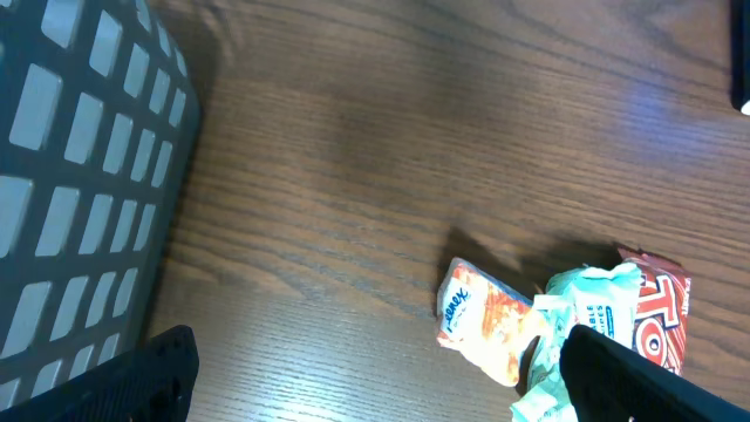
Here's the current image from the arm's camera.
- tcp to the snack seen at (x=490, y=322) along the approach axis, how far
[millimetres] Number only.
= 95
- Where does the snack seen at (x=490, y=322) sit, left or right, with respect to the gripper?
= right
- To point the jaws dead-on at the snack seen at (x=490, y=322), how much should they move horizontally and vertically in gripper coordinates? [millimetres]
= right: 64, then down: 79
